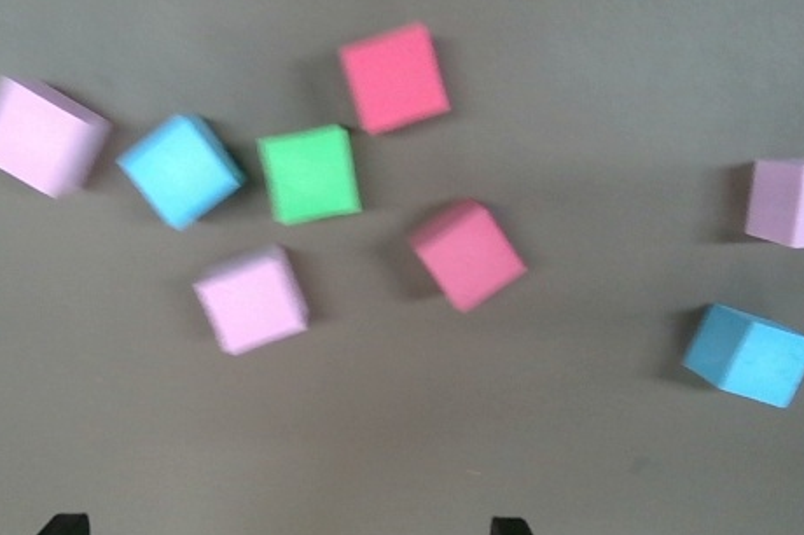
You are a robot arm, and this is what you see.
Input: Which side of the small red matte foam cube at column 390, row 69, right or left in the camera view, faces away from the pink block at column 44, row 138?
Output: Right.
Input: If the pink block at column 44, row 138 were dragged vertically to the bottom of the photo, would the bottom-right quarter contain it?
Output: No.
Input: Treating the picture as a map oriented with south at the top, which is further south: the small red matte foam cube at column 390, row 69 or the green block at column 310, row 165?
Output: The small red matte foam cube.
